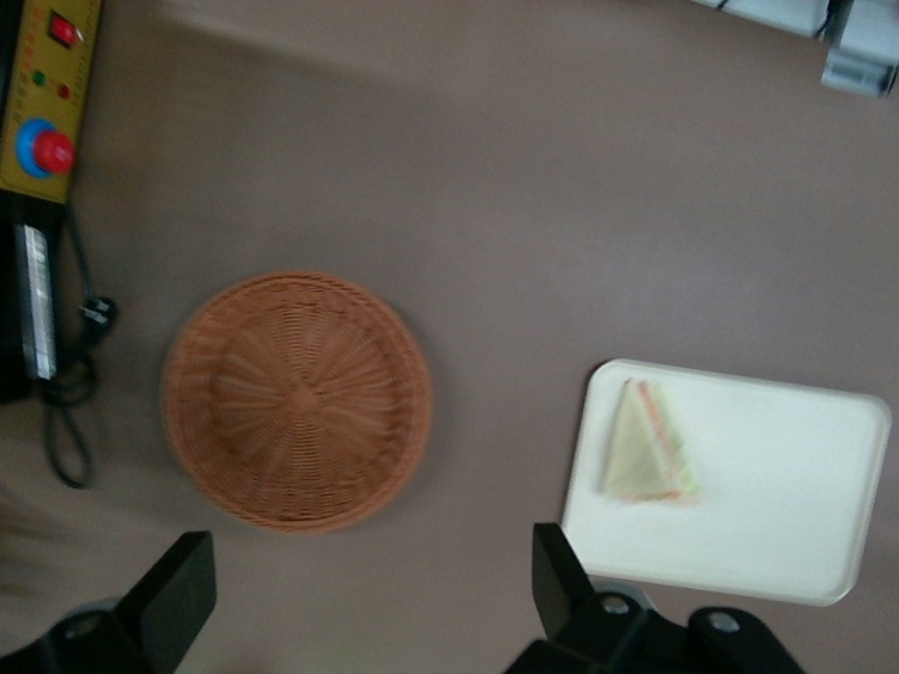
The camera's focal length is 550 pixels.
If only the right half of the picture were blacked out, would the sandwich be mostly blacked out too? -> yes
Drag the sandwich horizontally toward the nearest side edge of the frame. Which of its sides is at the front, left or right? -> right
